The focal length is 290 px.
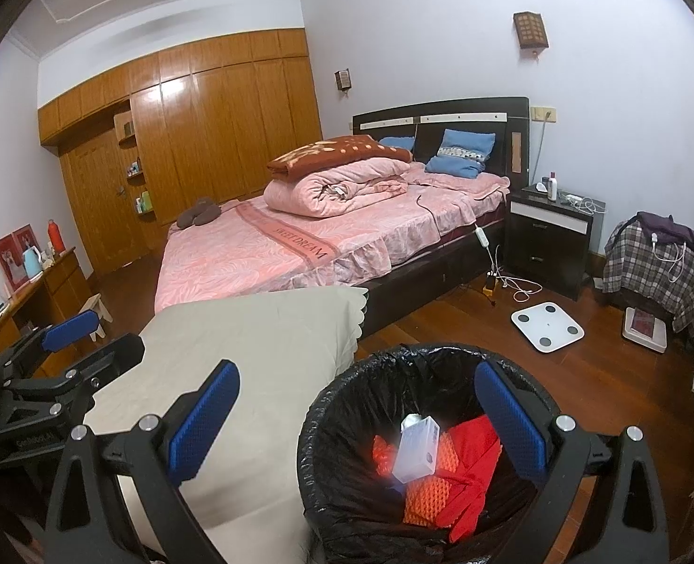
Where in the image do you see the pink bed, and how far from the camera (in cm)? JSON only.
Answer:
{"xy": [310, 244], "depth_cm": 112.6}

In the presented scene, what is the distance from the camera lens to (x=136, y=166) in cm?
255.5

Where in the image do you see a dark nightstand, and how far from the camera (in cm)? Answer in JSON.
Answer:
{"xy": [548, 239], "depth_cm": 118.7}

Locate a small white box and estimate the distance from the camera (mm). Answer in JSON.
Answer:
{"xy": [417, 448], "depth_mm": 355}

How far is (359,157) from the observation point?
1369mm

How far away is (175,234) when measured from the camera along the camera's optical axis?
70.10 inches

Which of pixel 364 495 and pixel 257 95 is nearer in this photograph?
pixel 364 495

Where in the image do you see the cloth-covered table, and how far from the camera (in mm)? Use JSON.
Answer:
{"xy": [263, 333], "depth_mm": 567}

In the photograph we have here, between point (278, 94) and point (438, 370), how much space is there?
3679 mm

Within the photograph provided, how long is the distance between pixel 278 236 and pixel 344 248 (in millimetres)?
353

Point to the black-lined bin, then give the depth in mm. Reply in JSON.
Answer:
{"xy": [338, 399], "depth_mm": 366}

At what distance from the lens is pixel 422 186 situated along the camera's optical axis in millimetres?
1607

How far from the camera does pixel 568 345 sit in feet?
3.05

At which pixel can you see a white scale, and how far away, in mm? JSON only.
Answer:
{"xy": [548, 326], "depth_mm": 1043}

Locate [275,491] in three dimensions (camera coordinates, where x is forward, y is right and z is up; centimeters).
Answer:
(27.7, -9.0, -25.4)

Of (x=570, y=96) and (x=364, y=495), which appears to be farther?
(x=570, y=96)

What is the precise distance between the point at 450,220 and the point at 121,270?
3.91 m

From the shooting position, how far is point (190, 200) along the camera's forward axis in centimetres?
294.3

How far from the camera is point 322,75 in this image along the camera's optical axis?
2.90 m

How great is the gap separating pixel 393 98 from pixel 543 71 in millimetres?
1414

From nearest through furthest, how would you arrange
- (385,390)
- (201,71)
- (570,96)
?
(385,390) → (570,96) → (201,71)

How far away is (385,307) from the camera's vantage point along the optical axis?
1.26 m

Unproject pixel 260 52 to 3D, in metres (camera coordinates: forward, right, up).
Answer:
(2.596, -1.098, 2.805)
